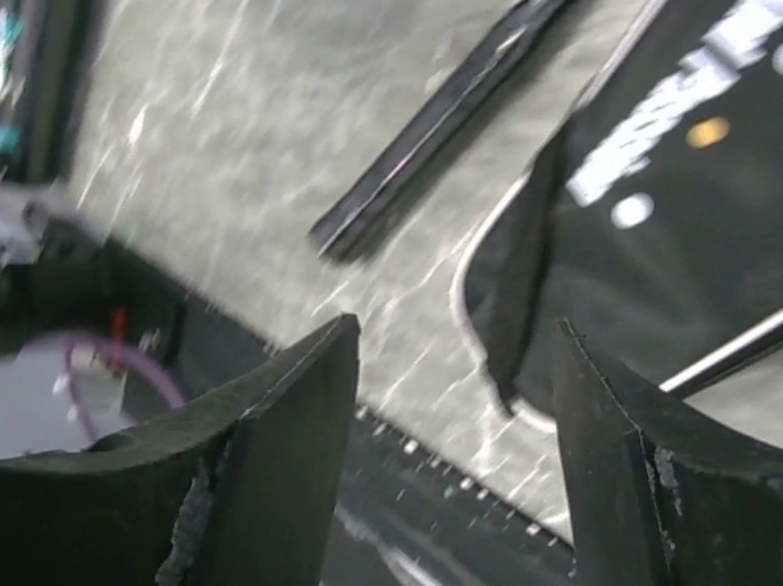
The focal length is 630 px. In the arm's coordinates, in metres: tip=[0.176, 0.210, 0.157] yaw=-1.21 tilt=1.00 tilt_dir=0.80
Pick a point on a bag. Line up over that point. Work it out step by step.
Bag: pixel (760, 163)
Spot straight below the gripper: (617, 300)
Offset right in the picture ≈ 0.049 m
Offset up in the picture ≈ 0.049 m
Picture right, in the arm's axes = (cos(yaw), sin(yaw)) = (cos(-1.21), sin(-1.21)) = (0.353, -0.936)
Picture up, in the arm's axes = (-sin(yaw), cos(yaw)) = (0.936, 0.353)
Move = offset right × picture right + offset up × picture up = 0.049 × (0.353, -0.936) + 0.049 × (0.936, 0.353) = (0.063, -0.029) m
Goal = tip + move = (0.176, 0.210) + (0.063, -0.029) = (0.239, 0.181) m
Length of the move = √(0.063² + (-0.029)²) = 0.069 m
Lined up already (within 0.02 m)? 0.069 ≥ 0.02, so no
